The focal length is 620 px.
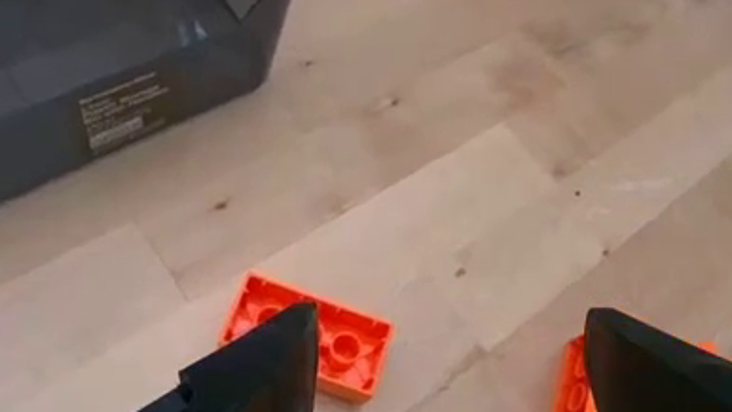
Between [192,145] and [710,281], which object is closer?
[192,145]

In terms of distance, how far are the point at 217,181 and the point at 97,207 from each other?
54 millimetres

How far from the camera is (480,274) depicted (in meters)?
0.303

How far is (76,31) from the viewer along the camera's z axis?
0.322 metres

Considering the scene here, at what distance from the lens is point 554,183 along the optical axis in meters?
0.338

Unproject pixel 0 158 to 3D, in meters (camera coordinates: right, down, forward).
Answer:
(-0.141, -0.018, 0.244)

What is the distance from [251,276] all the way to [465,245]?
111mm

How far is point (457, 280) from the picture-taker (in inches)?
11.77

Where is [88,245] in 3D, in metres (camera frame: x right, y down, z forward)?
(-0.121, 0.018, 0.271)

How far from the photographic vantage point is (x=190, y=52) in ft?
0.868

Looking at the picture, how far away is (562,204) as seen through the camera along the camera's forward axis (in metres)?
0.332

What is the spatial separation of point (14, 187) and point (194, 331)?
9.8 centimetres

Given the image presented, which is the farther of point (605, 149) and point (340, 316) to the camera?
point (605, 149)

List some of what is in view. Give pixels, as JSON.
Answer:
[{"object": "orange block", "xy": [329, 325]}]

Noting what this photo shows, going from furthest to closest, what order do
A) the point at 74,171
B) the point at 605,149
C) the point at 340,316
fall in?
1. the point at 605,149
2. the point at 74,171
3. the point at 340,316

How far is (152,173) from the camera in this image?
0.293 metres

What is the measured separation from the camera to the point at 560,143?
1.156 feet

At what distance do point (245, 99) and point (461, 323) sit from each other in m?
0.158
